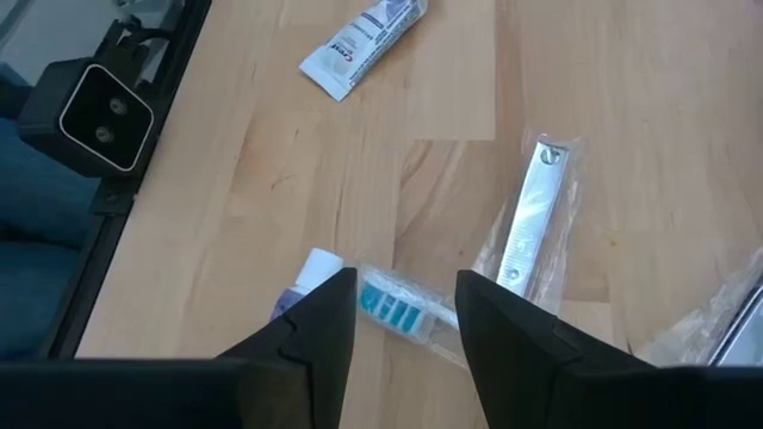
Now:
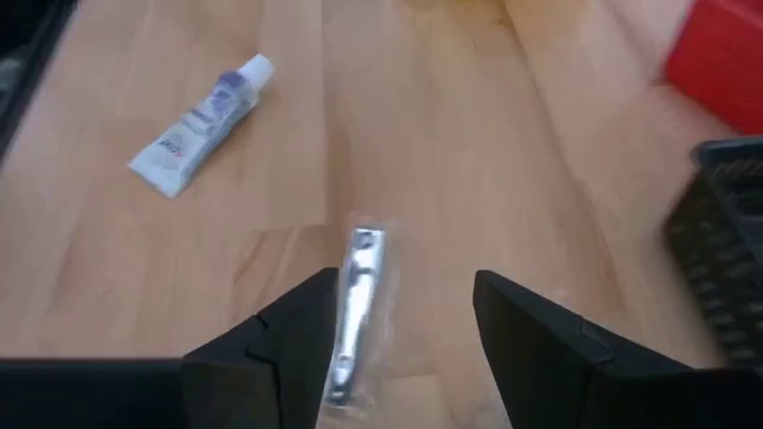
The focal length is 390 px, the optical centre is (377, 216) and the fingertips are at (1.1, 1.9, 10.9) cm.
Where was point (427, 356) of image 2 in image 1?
[602, 282]
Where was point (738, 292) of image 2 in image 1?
out of view
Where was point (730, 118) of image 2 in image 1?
out of view
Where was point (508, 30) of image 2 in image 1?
out of view
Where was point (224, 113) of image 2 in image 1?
[396, 19]
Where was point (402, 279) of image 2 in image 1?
[583, 200]
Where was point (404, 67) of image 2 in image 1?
out of view
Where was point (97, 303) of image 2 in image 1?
[271, 194]
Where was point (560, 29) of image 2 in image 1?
out of view
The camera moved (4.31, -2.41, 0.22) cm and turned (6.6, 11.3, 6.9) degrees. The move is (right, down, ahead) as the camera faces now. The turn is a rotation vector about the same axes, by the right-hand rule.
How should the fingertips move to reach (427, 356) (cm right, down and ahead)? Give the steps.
Same point in image 1: (602, 282)
Lens distortion: small
Without the rotation = (602, 282) rotated by (-6.6, -11.3, -6.9) degrees = (521, 300)
Disparity in x = 521 - 427 = 94 px
Pixels from centre = 521 - 377 = 144 px
Depth = (focal length * move right - pixels from centre * move ahead) / disparity = (390 * 4.31 - 144 * 0.22) / 94 = (1680.9 - 31.68) / 94 = 1649.22 / 94 = 17.5 cm
Right of the camera = (x - centre x) * depth / focal length = (427 - 377) * 17.5 / 390 = 2.2 cm
Down from the camera = (y - centre y) * depth / focal length = (356 - 216) * 17.5 / 390 = 6.3 cm
From the fingertips = (right, down, depth) - fingertips = (2.2, 6.3, 17.5) - (1.1, 1.9, 10.9) = (1.1, 4.4, 6.6) cm
Is that point where the fingertips would close? no
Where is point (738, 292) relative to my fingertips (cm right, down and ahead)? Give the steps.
Same point in image 1: out of view, so can't triangulate
Depth by eye: about 14.2 cm
Right of the camera: about 13.3 cm
Down from the camera: about 2.8 cm
From the fingertips = (right, down, depth) - fingertips = (13.3, 2.8, 14.2) - (1.1, 1.9, 10.9) = (12.2, 0.9, 3.3) cm
Is that point where the fingertips would close? no
